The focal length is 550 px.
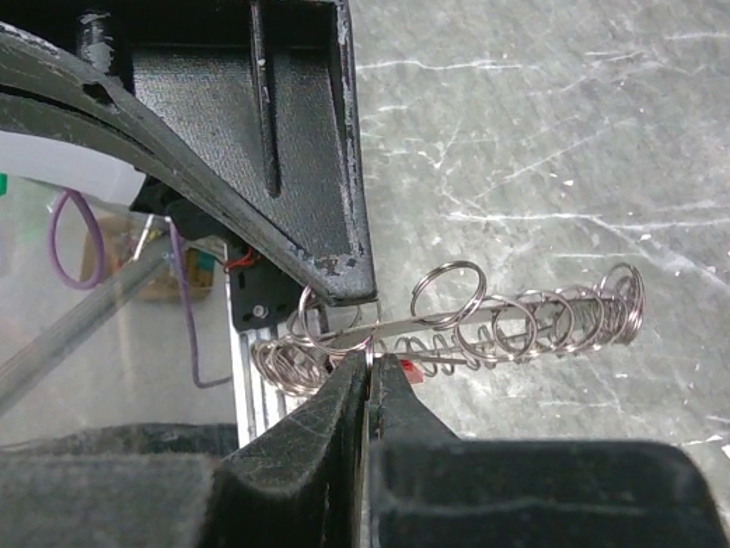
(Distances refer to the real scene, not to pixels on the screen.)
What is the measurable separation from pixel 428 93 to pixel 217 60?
0.35m

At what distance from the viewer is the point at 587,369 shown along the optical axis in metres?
0.36

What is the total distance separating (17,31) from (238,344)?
1.257 feet

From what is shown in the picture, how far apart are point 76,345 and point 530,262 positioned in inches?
18.46

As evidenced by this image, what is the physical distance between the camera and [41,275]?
2.087 feet

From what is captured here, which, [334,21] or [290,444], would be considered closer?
[290,444]

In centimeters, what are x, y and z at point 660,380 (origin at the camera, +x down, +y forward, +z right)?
(6.8, 34.1, 19.1)

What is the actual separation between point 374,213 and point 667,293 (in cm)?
23.1

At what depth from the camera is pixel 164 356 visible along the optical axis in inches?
20.86

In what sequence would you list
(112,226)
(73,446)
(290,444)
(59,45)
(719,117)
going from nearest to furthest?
(290,444), (59,45), (719,117), (73,446), (112,226)

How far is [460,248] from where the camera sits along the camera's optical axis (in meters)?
0.42

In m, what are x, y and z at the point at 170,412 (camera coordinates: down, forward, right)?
(0.128, 0.510, -0.178)

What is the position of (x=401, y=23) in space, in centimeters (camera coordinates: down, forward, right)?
(-22.7, 50.4, 3.3)

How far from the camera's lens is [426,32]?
1.604ft

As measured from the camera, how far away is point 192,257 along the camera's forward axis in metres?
0.54

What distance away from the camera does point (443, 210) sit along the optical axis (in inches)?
17.27

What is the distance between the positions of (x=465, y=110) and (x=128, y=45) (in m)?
0.35

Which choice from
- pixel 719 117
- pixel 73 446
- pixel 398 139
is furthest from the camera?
pixel 73 446

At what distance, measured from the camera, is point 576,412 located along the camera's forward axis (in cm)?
35.8

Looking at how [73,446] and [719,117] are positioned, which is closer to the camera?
[719,117]

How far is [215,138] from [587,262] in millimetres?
307

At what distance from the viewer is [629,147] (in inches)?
15.25

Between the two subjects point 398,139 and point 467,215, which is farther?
point 398,139
